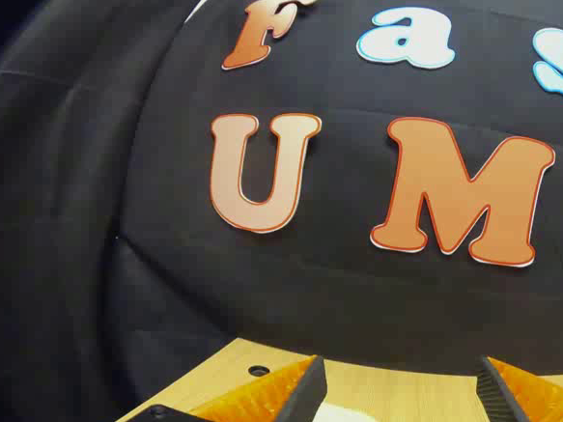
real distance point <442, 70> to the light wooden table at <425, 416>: 1000mm.
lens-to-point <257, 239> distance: 805mm.
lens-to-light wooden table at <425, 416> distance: 585mm.
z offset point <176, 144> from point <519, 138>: 387mm.
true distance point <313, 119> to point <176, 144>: 437mm.
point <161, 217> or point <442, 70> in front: Point <442, 70>.
